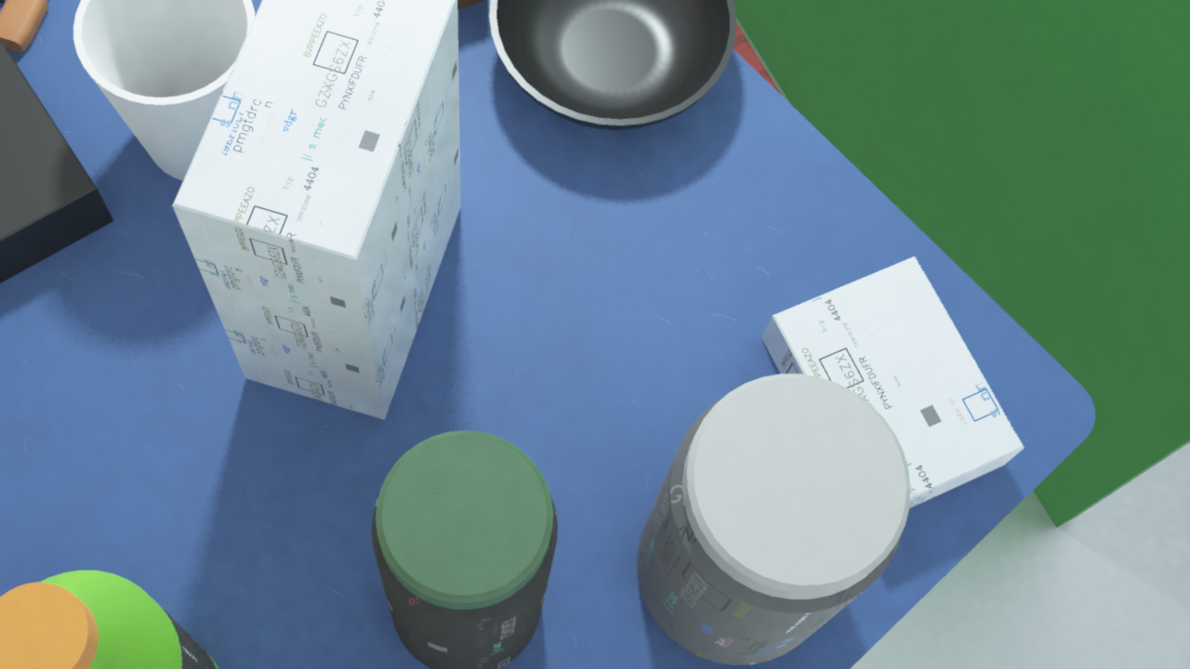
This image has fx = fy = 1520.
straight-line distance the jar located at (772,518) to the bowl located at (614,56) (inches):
11
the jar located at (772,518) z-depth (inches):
19
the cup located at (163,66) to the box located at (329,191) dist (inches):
8
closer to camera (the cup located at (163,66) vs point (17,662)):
point (17,662)
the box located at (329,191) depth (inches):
19
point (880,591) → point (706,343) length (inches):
5
